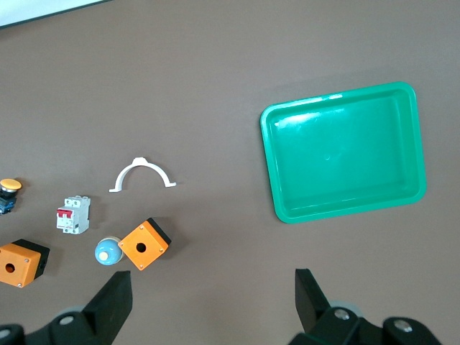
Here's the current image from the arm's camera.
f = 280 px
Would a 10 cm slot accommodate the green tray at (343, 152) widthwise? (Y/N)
N

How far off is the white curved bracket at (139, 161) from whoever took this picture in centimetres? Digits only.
62.5

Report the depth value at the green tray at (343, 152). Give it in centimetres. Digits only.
62.4

